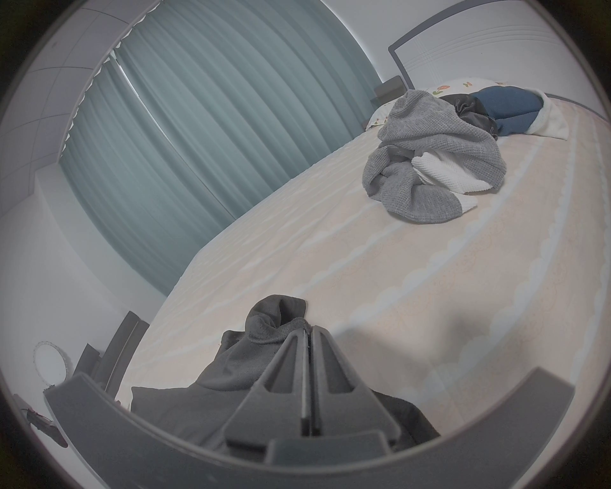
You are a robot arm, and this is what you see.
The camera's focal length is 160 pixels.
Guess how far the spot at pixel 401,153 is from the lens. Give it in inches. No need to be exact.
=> Roughly 9 in from the viewpoint.
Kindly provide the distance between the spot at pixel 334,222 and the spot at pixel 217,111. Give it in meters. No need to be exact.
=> About 1.37 m.
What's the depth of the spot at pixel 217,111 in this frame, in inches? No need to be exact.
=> It's 37 in away.
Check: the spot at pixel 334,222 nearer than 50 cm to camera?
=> yep
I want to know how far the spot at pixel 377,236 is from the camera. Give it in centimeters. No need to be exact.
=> Depth: 20 cm.
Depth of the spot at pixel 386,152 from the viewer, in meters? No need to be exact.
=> 0.23 m or so.
